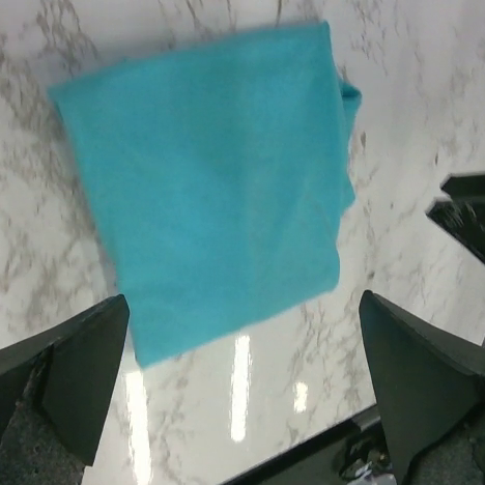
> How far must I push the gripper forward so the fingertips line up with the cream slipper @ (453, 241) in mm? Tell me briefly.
I don't see any cream slipper in this image.
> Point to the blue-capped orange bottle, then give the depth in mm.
I'd need a view that shows the blue-capped orange bottle, and this one doesn't.
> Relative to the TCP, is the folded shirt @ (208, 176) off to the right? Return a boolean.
false
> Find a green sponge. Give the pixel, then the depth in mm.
I don't see a green sponge.
